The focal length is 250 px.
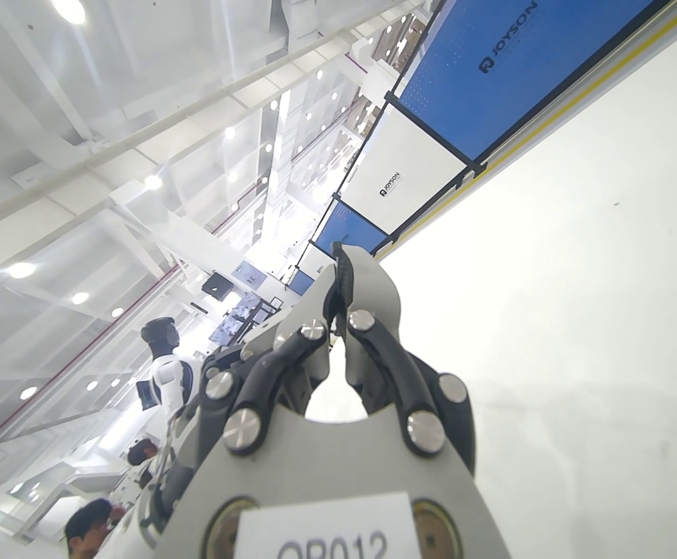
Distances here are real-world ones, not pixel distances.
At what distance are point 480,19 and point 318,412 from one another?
243.8 cm

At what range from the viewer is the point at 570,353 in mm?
158

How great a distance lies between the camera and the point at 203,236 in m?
5.778

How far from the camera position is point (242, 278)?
5748 mm

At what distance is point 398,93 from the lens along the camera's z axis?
2.079 meters

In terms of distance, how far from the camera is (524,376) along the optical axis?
0.174 m

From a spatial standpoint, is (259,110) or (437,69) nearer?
(437,69)

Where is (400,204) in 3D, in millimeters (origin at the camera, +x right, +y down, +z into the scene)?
(713, -763, 2890)

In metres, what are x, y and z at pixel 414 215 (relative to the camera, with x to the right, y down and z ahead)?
(0.894, -0.635, 2.920)

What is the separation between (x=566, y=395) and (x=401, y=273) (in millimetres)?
393

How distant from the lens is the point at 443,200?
2570 mm

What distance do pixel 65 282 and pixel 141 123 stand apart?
4.314m

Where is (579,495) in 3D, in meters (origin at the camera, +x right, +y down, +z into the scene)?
(0.117, 0.112, 0.115)

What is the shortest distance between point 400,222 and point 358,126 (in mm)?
7479

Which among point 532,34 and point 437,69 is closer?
point 532,34

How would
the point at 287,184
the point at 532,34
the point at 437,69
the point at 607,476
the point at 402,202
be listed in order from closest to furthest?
the point at 607,476
the point at 532,34
the point at 437,69
the point at 402,202
the point at 287,184

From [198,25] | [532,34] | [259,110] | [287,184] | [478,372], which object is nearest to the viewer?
[478,372]

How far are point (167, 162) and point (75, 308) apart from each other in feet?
15.591

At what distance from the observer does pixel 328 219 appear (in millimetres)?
3675

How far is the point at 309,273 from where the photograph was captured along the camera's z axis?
201.34 inches

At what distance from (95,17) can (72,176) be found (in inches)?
113.59

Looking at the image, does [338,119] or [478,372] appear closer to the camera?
[478,372]

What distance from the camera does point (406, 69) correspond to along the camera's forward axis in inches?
76.16
